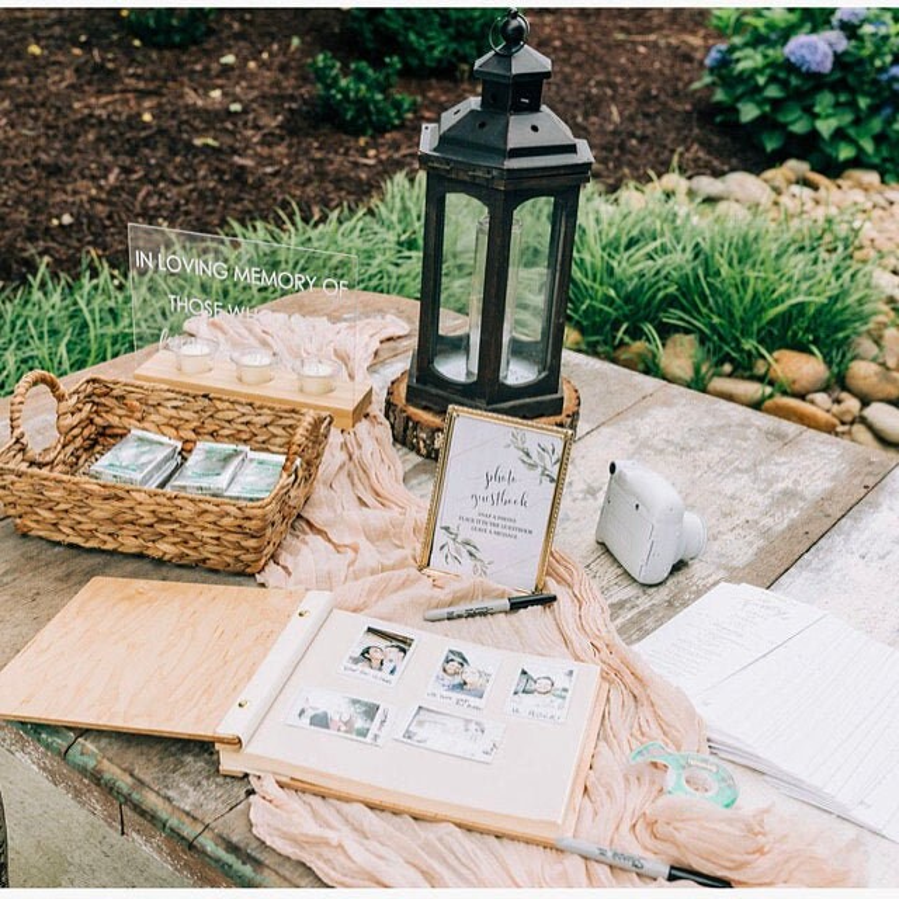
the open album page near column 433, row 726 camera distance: 130.6 cm
